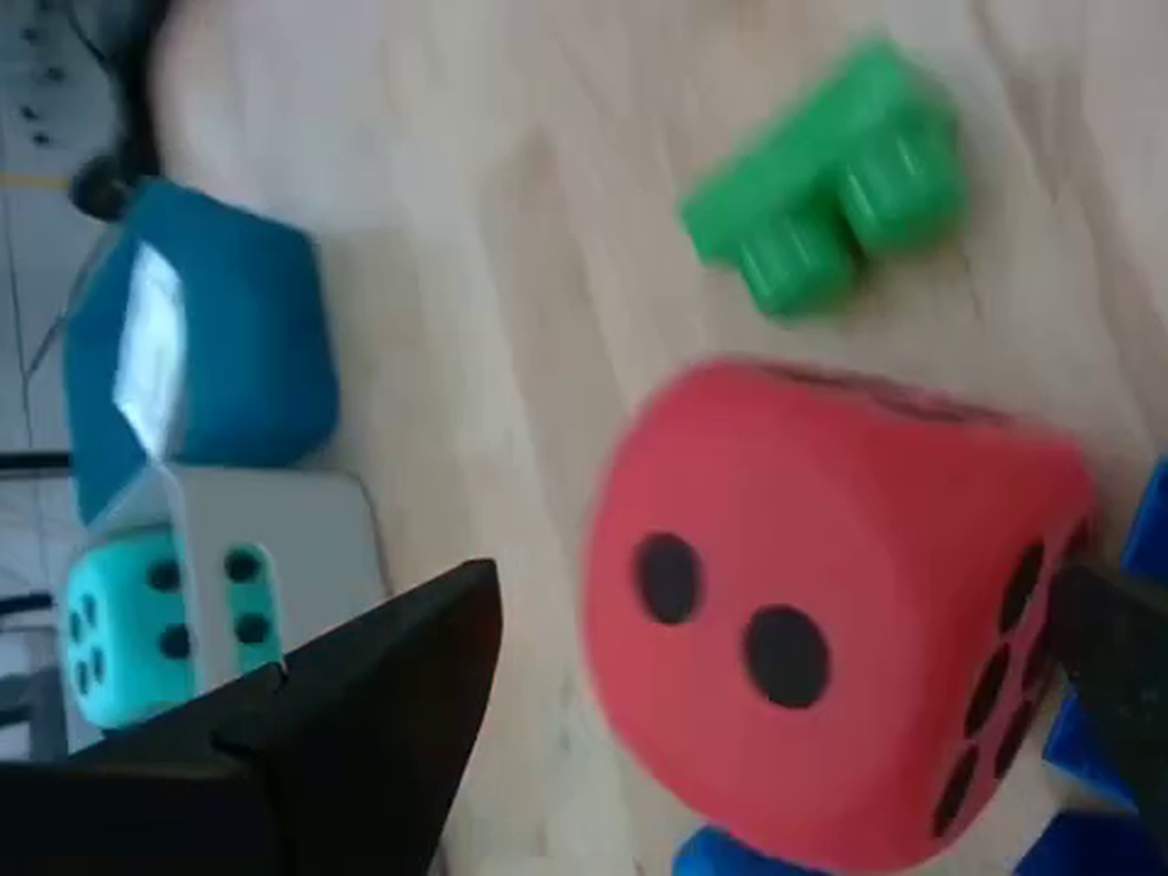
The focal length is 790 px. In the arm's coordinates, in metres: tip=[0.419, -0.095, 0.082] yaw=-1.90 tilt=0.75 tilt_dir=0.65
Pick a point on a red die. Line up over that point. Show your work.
Red die: pixel (826, 607)
Spot straight below the gripper: (826, 572)
Error right in the image ≈ 0.001 m
Error up in the image ≈ -0.005 m
Image right, in the arm's axes = (cos(yaw), sin(yaw)) = (cos(-1.90), sin(-1.90)) = (-0.323, -0.946)
Image up, in the arm's axes = (-sin(yaw), cos(yaw)) = (0.946, -0.323)
Move = error right × image right + error up × image up = 0.001 × (-0.323, -0.946) + (-0.005) × (0.946, -0.323) = (-0.005, 0.001) m
Target = tip + move = (0.419, -0.095) + (-0.005, 0.001) = (0.414, -0.094) m
Length of the move = √((-0.005)² + 0.001²) = 0.005 m
Already lined up (within 0.02 m)? 0.005 < 0.02, so yes
